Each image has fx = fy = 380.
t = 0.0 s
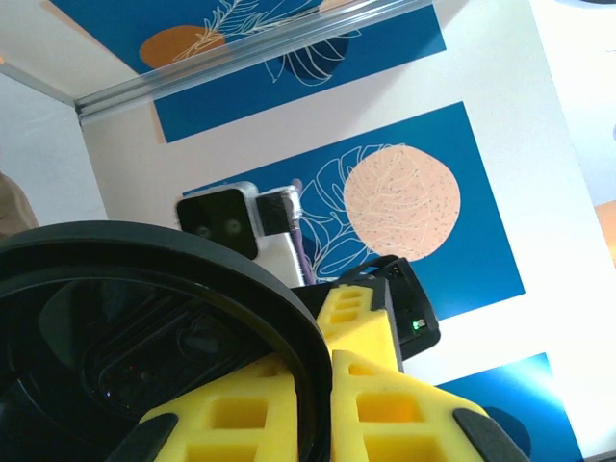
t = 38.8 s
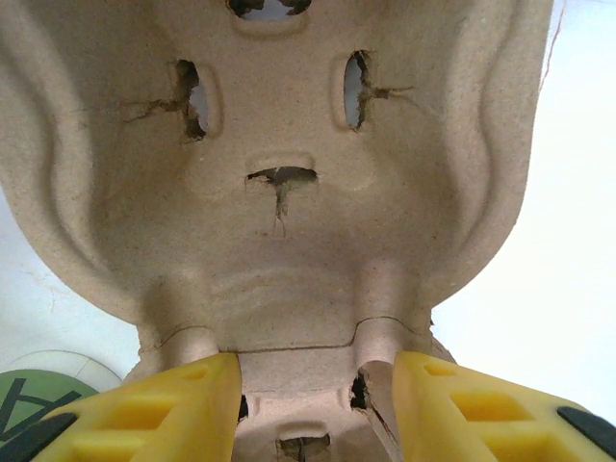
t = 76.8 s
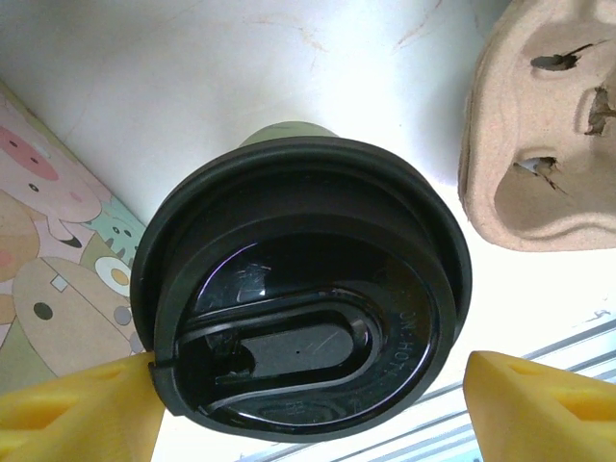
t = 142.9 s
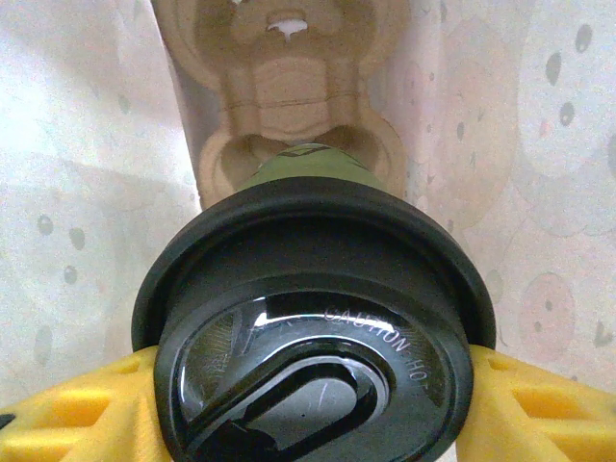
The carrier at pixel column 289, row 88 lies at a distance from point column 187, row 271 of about 12.9 centimetres.
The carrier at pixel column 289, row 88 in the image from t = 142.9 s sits 18.3 centimetres from the camera.
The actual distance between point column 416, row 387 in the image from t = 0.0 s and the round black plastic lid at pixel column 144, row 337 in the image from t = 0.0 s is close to 5.9 centimetres.
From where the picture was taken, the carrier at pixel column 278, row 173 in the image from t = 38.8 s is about 11.5 centimetres away.
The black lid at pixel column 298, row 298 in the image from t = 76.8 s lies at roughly 8.1 centimetres from the camera.
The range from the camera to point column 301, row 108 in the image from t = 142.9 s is 18.4 centimetres.
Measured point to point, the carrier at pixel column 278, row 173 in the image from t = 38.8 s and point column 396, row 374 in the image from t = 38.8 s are 6.5 centimetres apart.
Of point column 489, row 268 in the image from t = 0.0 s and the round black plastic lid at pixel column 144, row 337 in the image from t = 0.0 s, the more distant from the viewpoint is point column 489, row 268 in the image from t = 0.0 s.
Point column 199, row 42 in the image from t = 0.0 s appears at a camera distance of 73.2 centimetres.
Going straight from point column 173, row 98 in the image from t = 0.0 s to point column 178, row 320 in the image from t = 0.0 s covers 82.3 centimetres.
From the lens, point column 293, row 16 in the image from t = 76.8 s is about 16.5 centimetres away.
